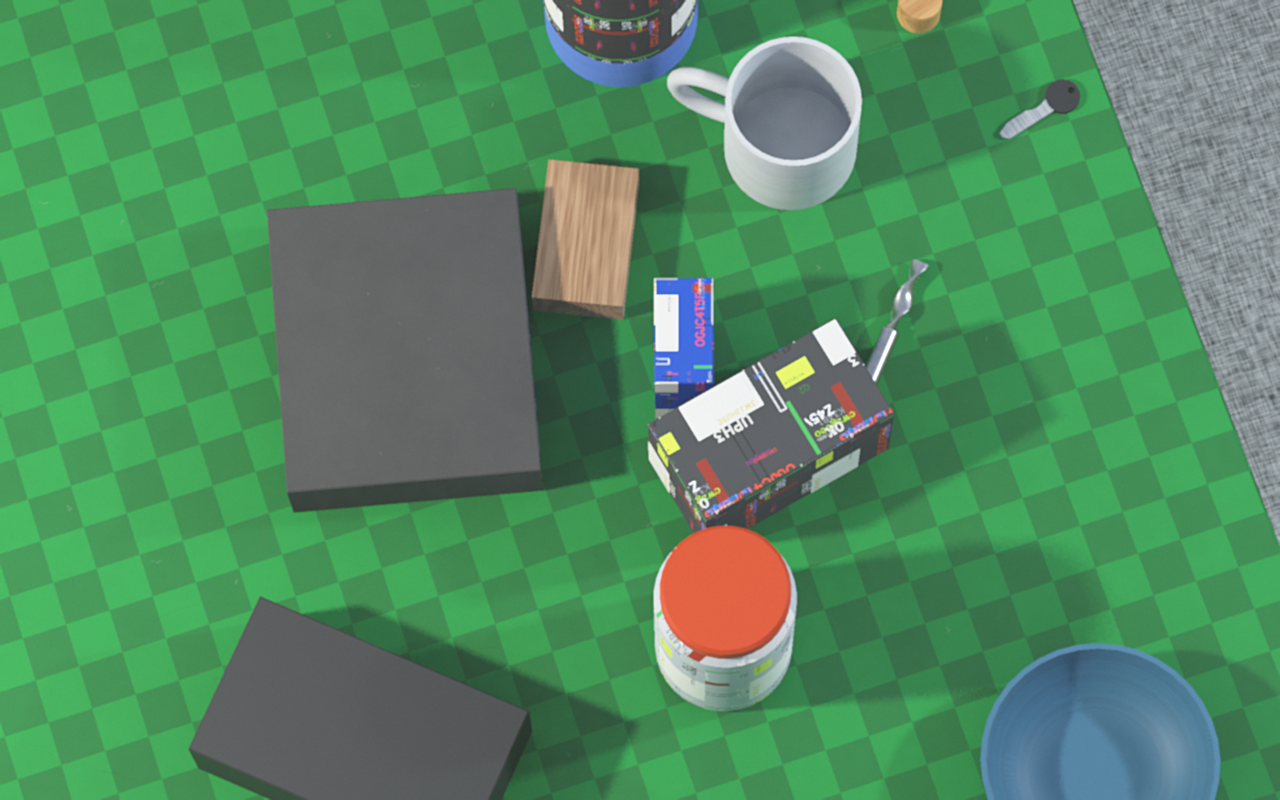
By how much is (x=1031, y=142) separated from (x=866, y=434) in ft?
0.734

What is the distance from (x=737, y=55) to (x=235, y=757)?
19.90 inches

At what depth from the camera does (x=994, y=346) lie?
105.49 inches

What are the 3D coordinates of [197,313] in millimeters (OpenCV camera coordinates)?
(-251, -49, 2689)

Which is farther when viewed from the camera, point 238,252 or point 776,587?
point 238,252

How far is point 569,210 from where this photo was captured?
105.35 inches

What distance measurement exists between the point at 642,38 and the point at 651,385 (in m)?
0.195

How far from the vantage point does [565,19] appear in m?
2.649

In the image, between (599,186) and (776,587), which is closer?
(776,587)

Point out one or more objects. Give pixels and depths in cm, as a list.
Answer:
- key (1049, 105): 271.4 cm

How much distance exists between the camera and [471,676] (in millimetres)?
2632

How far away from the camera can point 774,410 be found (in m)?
2.591

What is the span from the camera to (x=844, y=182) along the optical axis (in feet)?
8.872

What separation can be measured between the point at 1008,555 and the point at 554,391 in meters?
0.271

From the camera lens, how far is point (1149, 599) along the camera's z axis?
8.660 ft

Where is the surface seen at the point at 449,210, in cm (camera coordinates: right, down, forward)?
(-10.7, -10.6, 265.5)

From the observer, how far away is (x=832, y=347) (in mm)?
2600
